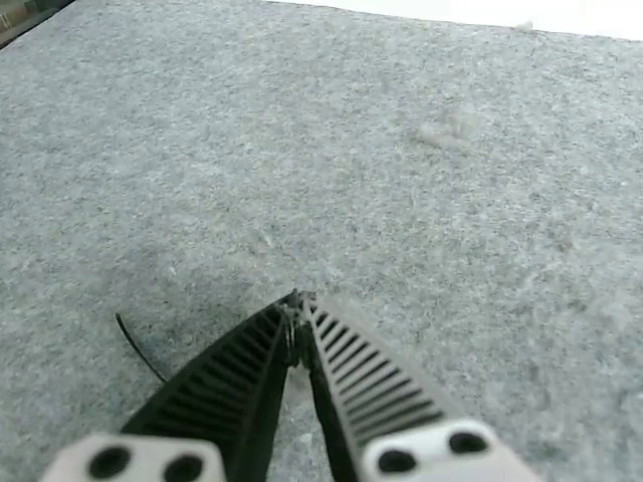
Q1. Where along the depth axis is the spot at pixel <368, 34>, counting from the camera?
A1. About 40.2 centimetres

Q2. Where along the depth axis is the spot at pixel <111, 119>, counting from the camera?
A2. About 34.6 centimetres

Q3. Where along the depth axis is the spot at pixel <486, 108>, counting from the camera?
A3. About 32.4 centimetres

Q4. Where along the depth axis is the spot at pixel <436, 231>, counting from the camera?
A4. About 25.5 centimetres

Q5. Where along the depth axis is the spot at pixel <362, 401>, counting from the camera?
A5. About 8.7 centimetres

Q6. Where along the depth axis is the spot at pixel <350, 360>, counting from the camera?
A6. About 9.9 centimetres

